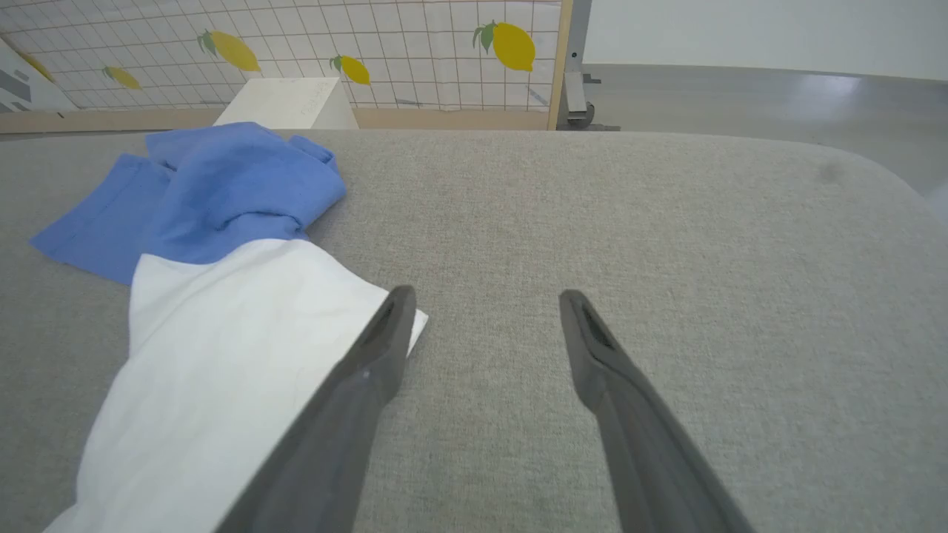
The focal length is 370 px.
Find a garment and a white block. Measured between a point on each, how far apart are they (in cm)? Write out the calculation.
Garment: at (252, 312), depth ≈ 16.9 cm
White block: at (278, 102), depth ≈ 75.7 cm
Offset in the image plane ≈ 47.5 cm
Depth offset = 75.7 − 16.9 = 58.8 cm
Straight-line distance = √(offset in the image plane² + depth offset²) = √(47.5² + 58.8²) = 75.6 cm
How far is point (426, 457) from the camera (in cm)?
17.3
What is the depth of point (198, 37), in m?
0.740
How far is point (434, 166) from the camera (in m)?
0.298
